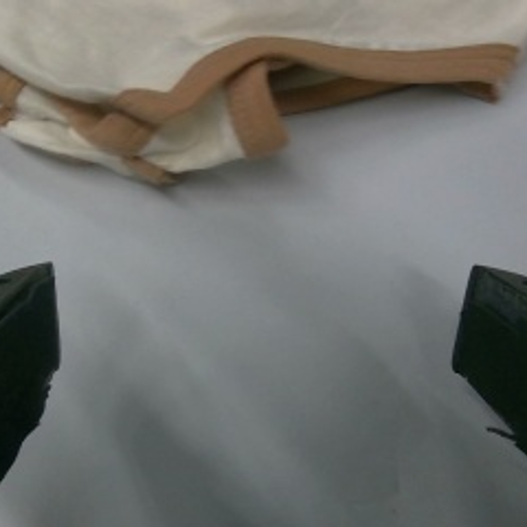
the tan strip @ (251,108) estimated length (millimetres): 23
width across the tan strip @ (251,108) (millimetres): 11
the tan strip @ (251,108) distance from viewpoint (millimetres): 122
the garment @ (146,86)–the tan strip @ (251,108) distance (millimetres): 29
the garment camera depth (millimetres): 126
